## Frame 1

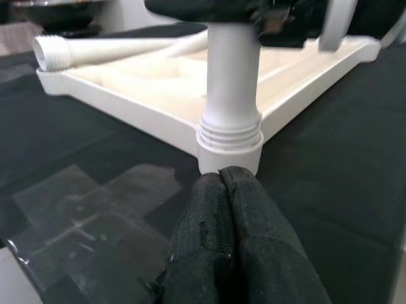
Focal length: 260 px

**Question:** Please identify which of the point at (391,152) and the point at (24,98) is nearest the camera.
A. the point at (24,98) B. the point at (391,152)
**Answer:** B

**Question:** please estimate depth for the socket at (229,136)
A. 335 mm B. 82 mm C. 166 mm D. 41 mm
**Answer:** C

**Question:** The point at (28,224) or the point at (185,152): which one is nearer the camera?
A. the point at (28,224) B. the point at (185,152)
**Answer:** A

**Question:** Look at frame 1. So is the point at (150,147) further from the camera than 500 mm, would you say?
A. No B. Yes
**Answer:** A

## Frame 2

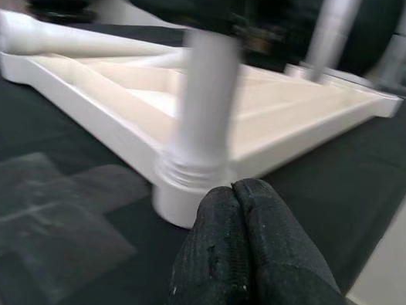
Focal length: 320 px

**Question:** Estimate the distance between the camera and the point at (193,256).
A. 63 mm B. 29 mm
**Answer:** A

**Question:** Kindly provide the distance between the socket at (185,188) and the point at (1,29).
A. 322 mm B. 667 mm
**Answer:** A

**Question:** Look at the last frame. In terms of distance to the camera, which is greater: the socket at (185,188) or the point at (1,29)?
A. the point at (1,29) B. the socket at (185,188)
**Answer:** A

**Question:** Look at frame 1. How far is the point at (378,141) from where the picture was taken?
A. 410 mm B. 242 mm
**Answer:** B

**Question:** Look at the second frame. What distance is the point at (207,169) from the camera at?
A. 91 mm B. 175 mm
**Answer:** B

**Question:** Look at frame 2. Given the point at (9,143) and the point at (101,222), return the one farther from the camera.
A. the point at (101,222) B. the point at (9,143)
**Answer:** B

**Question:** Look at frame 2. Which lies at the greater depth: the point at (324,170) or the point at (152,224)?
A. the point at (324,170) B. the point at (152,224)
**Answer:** A

